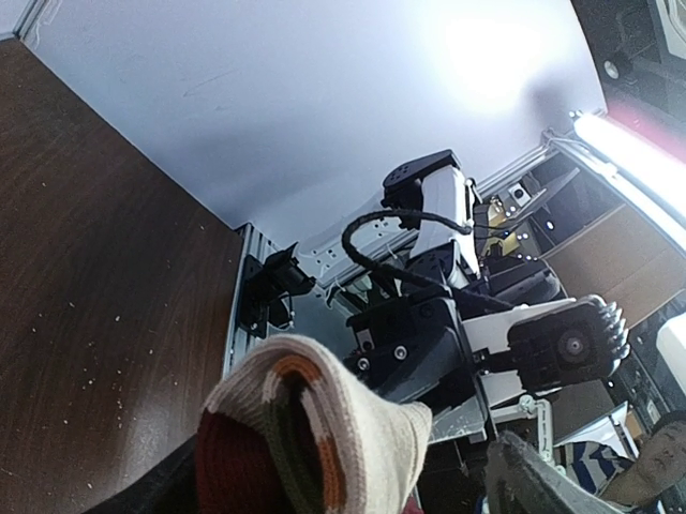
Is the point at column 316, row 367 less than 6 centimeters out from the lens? No.
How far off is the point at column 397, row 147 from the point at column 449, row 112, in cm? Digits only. 14.1
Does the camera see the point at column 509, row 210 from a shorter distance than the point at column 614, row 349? No.
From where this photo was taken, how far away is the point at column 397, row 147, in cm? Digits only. 76.3
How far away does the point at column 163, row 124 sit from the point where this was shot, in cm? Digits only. 65.6
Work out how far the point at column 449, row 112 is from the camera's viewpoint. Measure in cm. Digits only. 72.0
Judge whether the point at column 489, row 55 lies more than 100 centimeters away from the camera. No.
